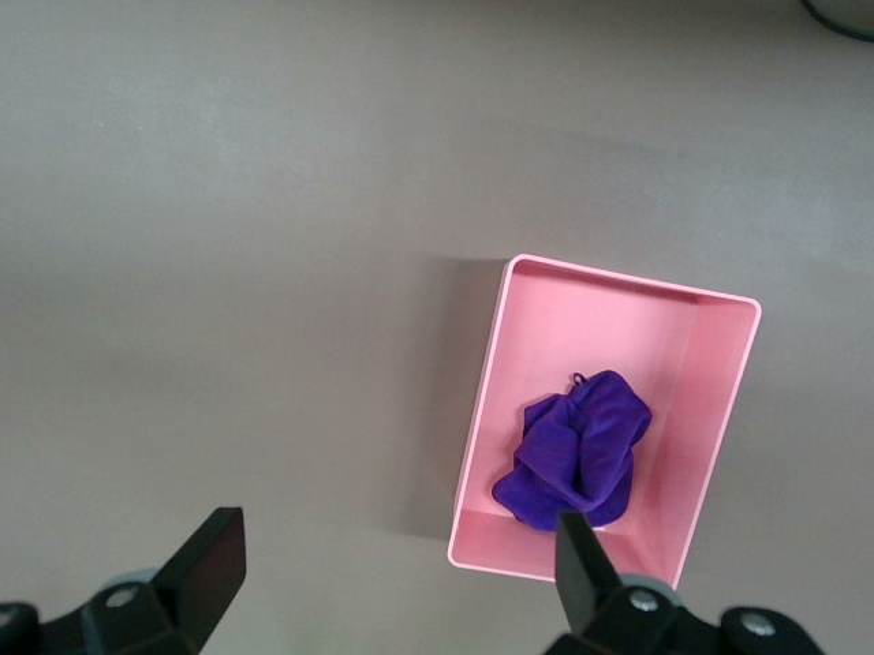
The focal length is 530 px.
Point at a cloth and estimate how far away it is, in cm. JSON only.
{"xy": [571, 457], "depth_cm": 56.9}
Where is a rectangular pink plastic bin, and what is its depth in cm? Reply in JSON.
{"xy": [568, 319], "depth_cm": 59.0}
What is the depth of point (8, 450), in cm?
61.5
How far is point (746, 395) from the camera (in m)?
0.608
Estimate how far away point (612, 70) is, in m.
0.540
